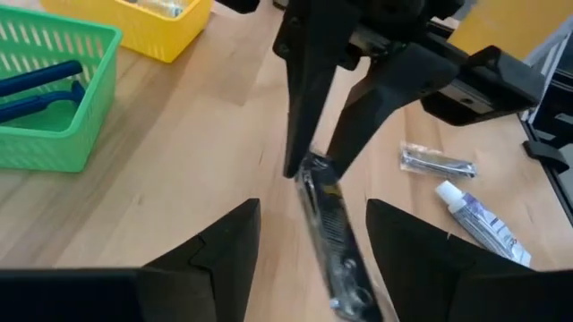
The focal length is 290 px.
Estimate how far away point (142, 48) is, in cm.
28.8
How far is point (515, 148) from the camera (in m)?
0.378
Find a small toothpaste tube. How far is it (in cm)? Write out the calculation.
Location: (478, 220)
Endpoints: (473, 236), (493, 215)
Apparent size = sqrt((493 - 473)^2 + (236 - 215)^2) = 29 px
Actual size: about 2.7 cm
Distance from the camera = focal length * actual size / apparent size = 290 * 2.7 / 29 = 27.0 cm
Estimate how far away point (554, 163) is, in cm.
37.7
